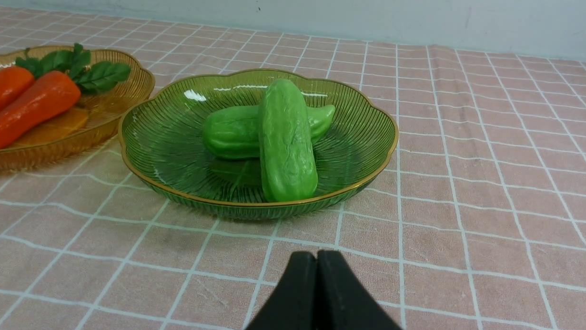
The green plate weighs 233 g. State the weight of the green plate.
233 g
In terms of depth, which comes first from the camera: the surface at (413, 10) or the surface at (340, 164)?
surface at (340, 164)
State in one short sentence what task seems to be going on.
A robot gripper seems to be picking up or sorting vegetables on plates.
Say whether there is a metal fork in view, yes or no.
No
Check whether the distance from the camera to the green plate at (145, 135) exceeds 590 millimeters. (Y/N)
N.
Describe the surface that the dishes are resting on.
A table covered with a checked cloth
